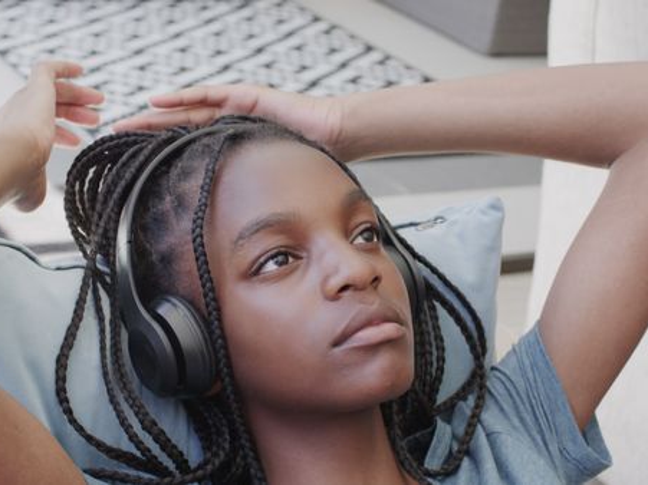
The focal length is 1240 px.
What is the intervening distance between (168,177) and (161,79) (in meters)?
2.75

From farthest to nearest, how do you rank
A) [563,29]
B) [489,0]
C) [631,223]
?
[489,0], [563,29], [631,223]

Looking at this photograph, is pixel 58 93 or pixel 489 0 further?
pixel 489 0

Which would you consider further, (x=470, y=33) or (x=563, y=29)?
(x=470, y=33)

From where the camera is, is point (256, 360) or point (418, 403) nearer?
point (256, 360)

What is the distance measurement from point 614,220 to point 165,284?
428mm

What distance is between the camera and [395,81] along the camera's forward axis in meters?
3.95

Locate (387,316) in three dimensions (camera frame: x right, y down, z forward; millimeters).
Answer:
(49, 57, 964)

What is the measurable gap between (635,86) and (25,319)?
25.2 inches

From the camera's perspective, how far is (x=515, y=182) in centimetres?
324

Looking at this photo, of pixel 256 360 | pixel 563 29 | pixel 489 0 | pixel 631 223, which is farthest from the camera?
pixel 489 0

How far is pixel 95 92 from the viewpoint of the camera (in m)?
1.25

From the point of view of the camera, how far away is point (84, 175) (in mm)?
1131

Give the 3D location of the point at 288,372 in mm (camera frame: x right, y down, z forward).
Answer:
(-28, 101, 967)

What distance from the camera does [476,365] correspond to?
1.20m

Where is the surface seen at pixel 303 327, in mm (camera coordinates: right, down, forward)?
(-15, 66, 957)

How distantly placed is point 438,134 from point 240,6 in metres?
3.71

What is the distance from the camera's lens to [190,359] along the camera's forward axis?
97cm

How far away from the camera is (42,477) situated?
878mm

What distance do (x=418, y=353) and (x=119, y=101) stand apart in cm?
244

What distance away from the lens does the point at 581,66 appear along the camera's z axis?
1293 mm

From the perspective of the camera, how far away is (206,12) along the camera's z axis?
15.5 feet

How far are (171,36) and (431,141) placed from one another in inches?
125
